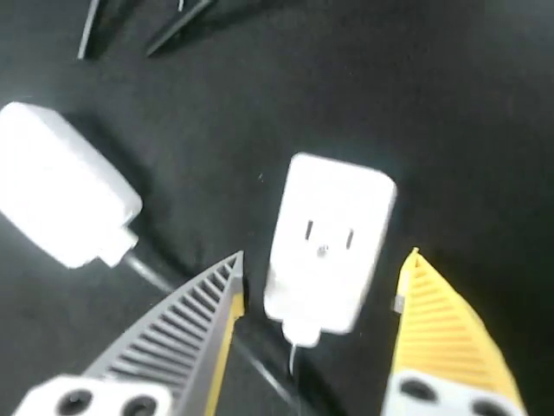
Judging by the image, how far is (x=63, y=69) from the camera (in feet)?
0.427

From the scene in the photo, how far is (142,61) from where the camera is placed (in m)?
0.128

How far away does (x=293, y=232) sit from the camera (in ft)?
0.381

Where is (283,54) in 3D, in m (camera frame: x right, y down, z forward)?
(0.005, -0.047, 0.124)

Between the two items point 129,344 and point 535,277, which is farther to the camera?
point 535,277

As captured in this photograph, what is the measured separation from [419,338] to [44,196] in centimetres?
11.2

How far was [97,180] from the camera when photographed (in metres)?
0.121

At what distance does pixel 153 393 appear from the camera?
0.072 meters

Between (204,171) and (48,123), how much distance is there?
0.165 feet

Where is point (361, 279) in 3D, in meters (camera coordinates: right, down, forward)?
(0.027, 0.022, 0.115)

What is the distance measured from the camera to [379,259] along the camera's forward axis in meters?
0.129

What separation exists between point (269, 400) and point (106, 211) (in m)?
0.083

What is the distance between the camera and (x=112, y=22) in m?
0.128

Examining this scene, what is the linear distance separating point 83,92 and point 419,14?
0.109m

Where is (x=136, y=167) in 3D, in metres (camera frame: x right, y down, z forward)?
(-0.044, -0.012, 0.131)

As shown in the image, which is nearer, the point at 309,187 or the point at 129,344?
the point at 129,344

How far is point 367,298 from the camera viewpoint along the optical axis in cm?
13.0

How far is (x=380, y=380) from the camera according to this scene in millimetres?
132

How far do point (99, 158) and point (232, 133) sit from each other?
0.145ft

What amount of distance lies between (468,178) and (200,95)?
89mm

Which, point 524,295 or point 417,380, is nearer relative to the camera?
point 417,380
